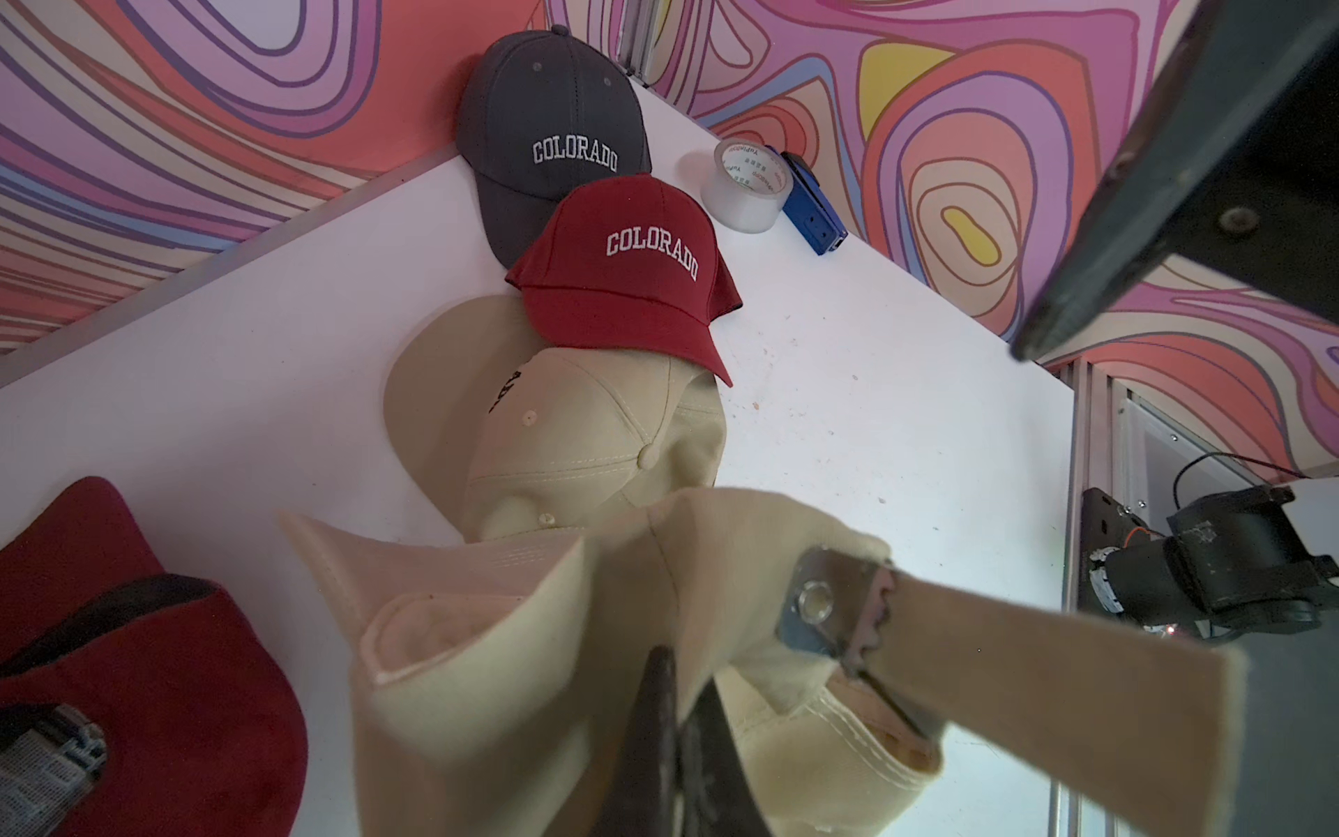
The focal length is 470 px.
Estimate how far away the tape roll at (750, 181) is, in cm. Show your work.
Real span ≈ 10.6 cm
Opposite edges: (733, 229), (761, 146)
Apparent span = √((761 − 733)² + (229 − 146)²) = 88 px
Distance from the camera = focal length × real span / apparent span = 470 × 10.6 / 88 = 56.6 cm
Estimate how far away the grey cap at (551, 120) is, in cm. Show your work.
Real span ≈ 16.5 cm
Opposite edges: (475, 173), (622, 72)
Apparent span = √((622 − 475)² + (173 − 72)²) = 178 px
Distance from the camera = focal length × real span / apparent span = 470 × 16.5 / 178 = 43.6 cm
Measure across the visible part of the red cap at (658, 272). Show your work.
Real span ≈ 19.3 cm
Opposite edges: (533, 244), (736, 290)
Apparent span = √((736 − 533)² + (290 − 244)²) = 208 px
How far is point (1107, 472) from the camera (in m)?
0.52
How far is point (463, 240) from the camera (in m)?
0.43
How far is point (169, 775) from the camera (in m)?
0.21
